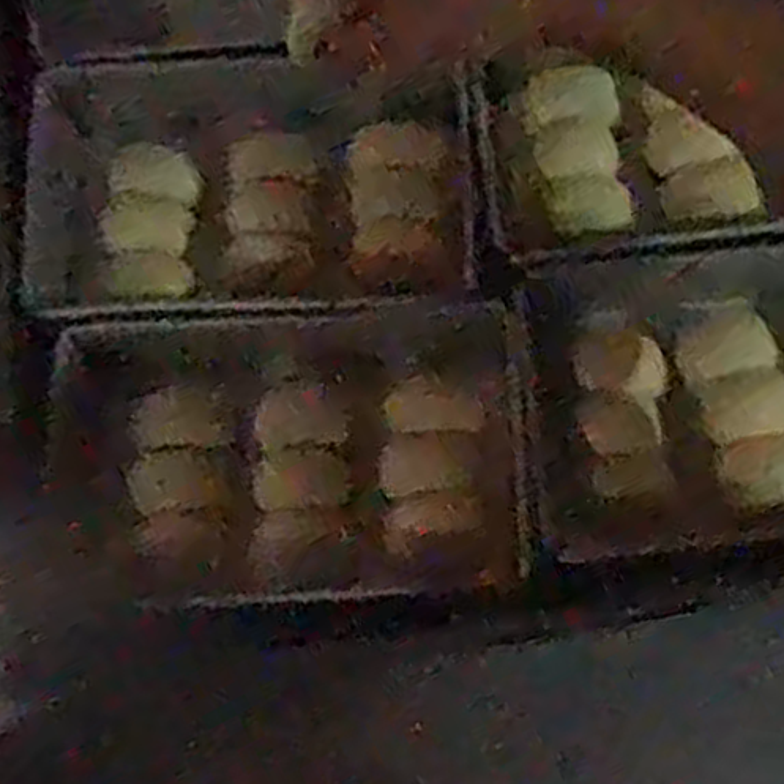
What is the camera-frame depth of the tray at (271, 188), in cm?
55.7
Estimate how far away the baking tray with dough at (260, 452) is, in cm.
51.7
